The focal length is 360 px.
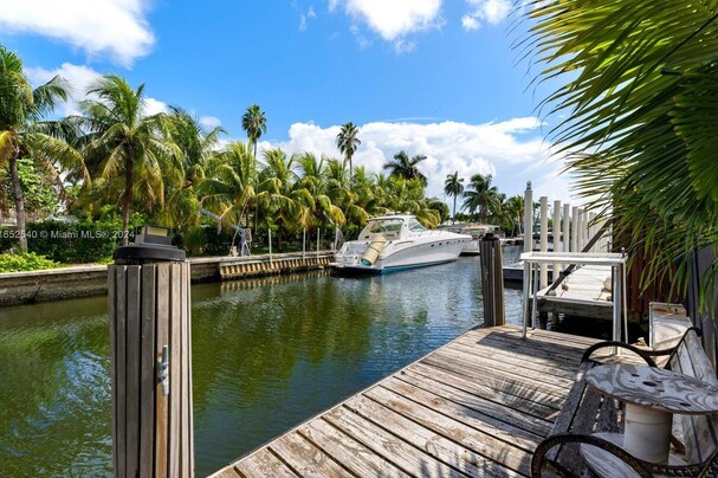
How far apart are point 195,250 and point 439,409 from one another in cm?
1809

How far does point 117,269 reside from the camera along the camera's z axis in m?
1.49

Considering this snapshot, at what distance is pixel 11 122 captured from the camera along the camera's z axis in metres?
11.9

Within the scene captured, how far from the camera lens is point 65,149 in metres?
12.1

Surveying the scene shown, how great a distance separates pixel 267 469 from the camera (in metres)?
2.18

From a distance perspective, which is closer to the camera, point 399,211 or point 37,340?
point 37,340

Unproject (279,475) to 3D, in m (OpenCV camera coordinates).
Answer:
(-0.46, 1.39, 2.13)

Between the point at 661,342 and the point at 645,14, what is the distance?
160 inches

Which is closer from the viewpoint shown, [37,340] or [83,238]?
[37,340]

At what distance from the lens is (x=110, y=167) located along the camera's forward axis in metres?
12.6

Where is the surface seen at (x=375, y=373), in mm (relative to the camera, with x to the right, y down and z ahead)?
(258, 2066, 5554)

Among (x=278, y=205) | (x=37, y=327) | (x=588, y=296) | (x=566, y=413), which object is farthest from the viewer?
(x=278, y=205)

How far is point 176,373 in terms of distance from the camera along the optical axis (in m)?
1.62

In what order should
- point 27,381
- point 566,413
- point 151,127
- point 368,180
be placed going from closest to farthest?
point 566,413 → point 27,381 → point 151,127 → point 368,180

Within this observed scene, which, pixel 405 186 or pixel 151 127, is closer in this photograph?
pixel 151 127

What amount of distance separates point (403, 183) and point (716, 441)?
3108 centimetres

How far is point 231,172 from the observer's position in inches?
681

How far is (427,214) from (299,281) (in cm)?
1853

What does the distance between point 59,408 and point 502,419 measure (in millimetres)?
5198

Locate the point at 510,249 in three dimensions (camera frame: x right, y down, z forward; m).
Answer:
(14.58, 0.96, 34.45)

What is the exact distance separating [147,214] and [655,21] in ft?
68.1

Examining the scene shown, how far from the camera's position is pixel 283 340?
726 centimetres

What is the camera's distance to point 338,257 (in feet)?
55.2
